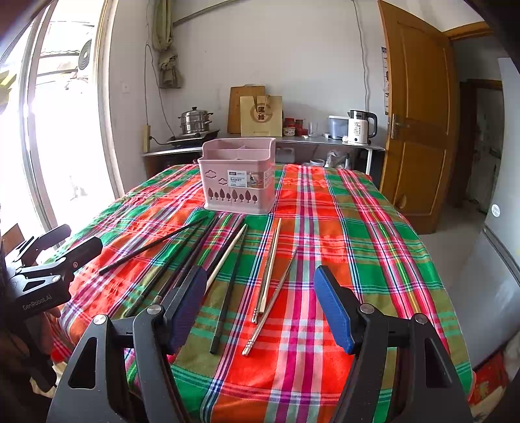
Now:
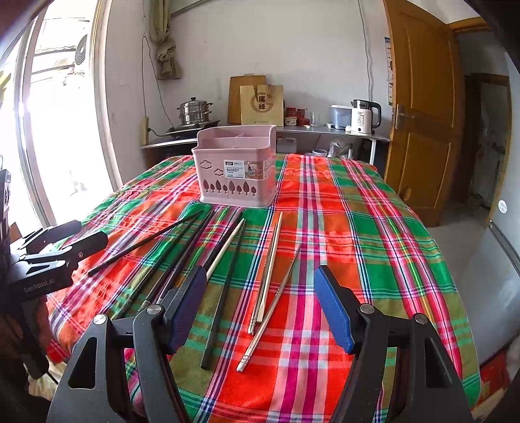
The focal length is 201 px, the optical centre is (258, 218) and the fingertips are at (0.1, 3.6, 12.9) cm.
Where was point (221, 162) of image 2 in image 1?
[225, 172]
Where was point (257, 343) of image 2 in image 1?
[259, 331]
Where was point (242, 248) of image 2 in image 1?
[245, 250]
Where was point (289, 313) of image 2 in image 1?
[288, 305]
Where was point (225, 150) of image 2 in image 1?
[229, 161]
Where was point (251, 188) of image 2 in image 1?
[252, 196]
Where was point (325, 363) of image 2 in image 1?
[320, 348]
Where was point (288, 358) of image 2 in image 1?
[287, 343]
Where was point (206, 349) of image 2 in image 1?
[214, 336]
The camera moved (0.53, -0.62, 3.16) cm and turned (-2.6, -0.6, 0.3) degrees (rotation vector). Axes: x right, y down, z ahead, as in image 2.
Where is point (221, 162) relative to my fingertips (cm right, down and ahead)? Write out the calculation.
Match in image 1: (225, 172)
Lens distortion: small
With the camera's turn undone = (225, 172) rotated by (2.6, 0.6, -0.3) degrees = (227, 163)
Parallax in x = 227 − 221 = 6 px, too small to triangulate
Estimated depth ≈ 34.0 cm
Right of the camera ≈ -6.4 cm
Down from the camera ≈ -9.9 cm
From the fingertips = (right, down, depth) − fingertips = (-6.4, -9.9, 34.0) − (0.1, 3.6, 12.9) = (-6.5, -13.5, 21.1) cm
If I closed now, would that point be between the fingertips? no
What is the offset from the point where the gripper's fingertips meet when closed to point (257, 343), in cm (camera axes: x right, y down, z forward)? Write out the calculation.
Match in image 1: (259, 331)
Lens distortion: too large to triangulate
Estimated depth ≈ 15.6 cm
Right of the camera ≈ -0.1 cm
Down from the camera ≈ 11.3 cm
From the fingertips = (right, down, depth) − fingertips = (-0.1, 11.3, 15.6) − (0.1, 3.6, 12.9) = (-0.2, 7.7, 2.7) cm
If I closed now, would that point be between the fingertips? no
